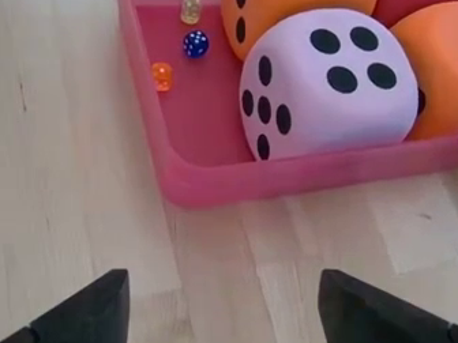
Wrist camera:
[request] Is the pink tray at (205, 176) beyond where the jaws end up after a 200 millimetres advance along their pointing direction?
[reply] no
